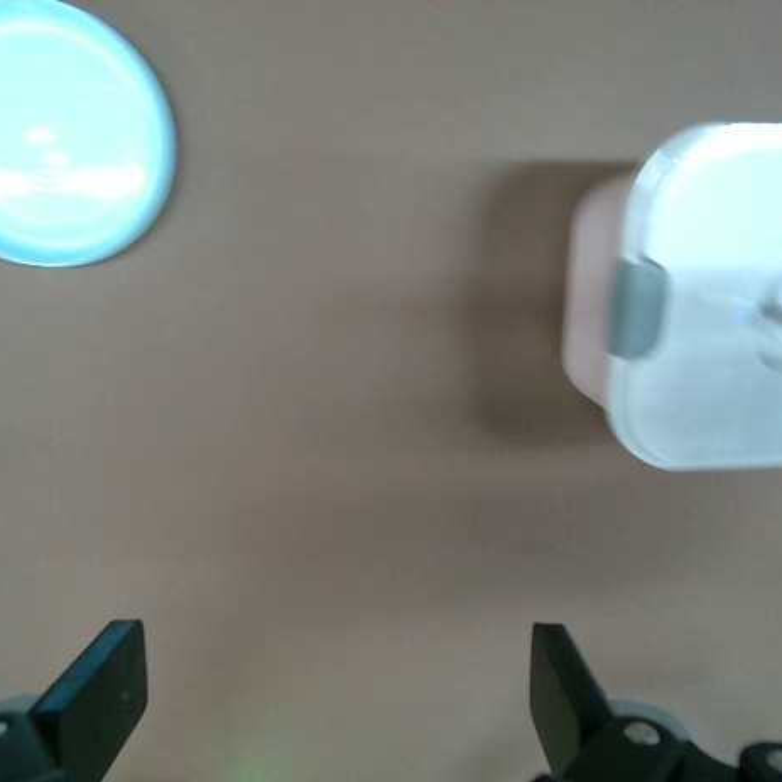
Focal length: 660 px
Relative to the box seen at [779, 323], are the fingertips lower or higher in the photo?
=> Lower
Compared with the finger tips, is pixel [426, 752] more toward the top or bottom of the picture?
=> Bottom
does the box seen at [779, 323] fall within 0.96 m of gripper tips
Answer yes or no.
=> Yes
